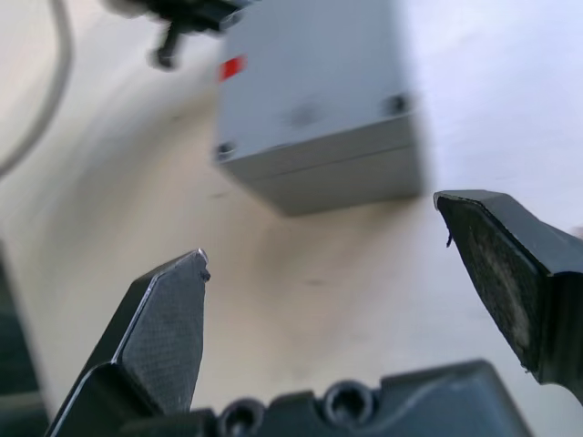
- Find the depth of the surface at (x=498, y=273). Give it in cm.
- Approximately 7.5 centimetres.
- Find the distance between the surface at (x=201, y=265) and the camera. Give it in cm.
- About 10.3 centimetres from the camera.
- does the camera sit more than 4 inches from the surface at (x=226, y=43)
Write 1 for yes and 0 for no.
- 1
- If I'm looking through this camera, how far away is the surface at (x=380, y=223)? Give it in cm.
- The surface at (x=380, y=223) sits about 16.2 centimetres away.
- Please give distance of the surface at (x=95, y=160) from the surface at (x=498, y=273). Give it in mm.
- About 280 millimetres apart.
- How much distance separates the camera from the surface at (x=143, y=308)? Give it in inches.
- It's 2.9 inches away.
